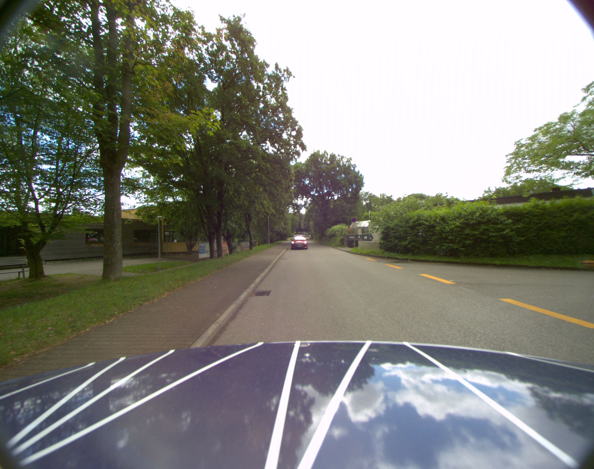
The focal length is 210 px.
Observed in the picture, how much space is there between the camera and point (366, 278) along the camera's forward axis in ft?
25.5

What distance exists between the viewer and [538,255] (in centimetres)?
916

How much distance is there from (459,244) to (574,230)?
3.81 metres

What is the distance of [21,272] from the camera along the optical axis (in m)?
13.7

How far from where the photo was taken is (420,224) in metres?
11.8

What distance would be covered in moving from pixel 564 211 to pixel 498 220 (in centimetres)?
218

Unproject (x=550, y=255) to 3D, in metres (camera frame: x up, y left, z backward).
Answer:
(-0.89, -11.02, -8.99)

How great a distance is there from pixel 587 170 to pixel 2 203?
115 feet

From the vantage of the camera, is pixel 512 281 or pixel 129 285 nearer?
pixel 129 285

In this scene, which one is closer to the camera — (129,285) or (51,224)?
(129,285)

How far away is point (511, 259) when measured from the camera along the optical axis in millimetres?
9471

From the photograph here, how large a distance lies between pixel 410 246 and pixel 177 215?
1678cm

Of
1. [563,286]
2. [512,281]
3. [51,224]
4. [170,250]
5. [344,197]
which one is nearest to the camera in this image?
[563,286]

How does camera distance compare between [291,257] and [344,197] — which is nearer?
[291,257]

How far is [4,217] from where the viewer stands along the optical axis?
10.2 metres

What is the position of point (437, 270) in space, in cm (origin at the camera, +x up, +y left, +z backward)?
(-155, -612, -906)

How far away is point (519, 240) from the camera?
9159 mm

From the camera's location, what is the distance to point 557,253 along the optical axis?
891cm

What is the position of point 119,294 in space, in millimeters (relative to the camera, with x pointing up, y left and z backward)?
(-1514, 4468, -5307)

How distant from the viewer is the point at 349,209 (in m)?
39.6

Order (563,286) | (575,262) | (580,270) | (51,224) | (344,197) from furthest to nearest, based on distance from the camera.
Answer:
1. (344,197)
2. (51,224)
3. (575,262)
4. (580,270)
5. (563,286)

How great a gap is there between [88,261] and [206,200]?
16512mm

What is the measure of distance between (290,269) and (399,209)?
800 centimetres
